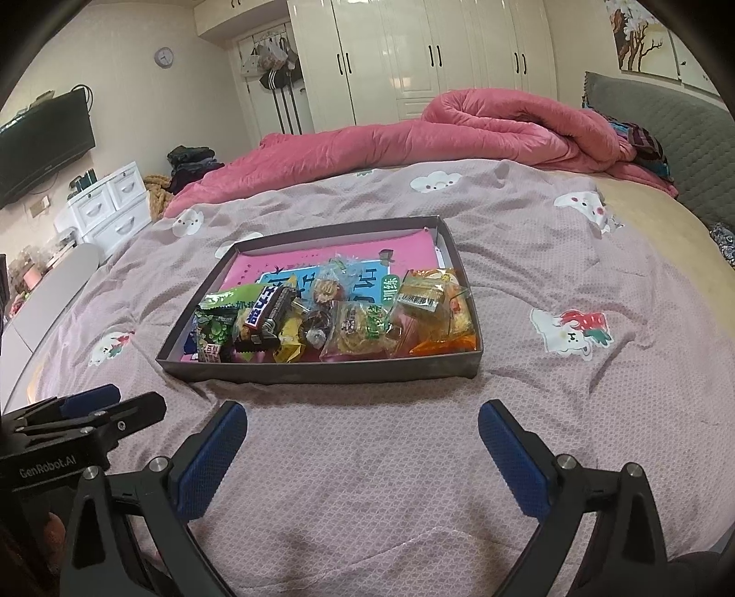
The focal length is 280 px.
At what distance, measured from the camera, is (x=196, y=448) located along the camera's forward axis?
0.220ft

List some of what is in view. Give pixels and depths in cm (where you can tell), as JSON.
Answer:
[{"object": "wall television", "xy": [41, 137]}, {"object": "dark chocolate bar", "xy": [264, 316], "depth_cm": 22.2}, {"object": "rolled pink quilt", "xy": [483, 123], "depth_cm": 69.9}, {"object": "shallow dark box", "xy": [321, 373], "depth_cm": 20.6}, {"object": "green pea packet", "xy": [213, 329], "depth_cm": 22.9}, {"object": "grey headboard", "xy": [665, 120]}]

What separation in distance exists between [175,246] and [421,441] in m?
0.603

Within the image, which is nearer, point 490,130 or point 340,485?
point 340,485

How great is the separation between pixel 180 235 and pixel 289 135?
997 mm

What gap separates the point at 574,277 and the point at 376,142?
24.65 inches

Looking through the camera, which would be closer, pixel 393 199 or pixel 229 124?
pixel 393 199

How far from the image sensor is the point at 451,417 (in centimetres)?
18.2

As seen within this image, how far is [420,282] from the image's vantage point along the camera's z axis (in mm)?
214

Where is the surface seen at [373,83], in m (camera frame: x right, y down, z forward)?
(0.081, -2.076, 1.817)

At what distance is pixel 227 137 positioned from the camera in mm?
2284

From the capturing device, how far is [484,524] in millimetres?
120

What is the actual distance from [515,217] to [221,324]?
385 millimetres

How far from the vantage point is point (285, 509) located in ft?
0.488

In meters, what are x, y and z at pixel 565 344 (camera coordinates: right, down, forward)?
(0.173, 0.020, 0.198)

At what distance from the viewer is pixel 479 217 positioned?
1.108 ft

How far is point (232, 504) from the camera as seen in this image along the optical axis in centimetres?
15.2

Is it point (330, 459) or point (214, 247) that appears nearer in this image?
point (330, 459)
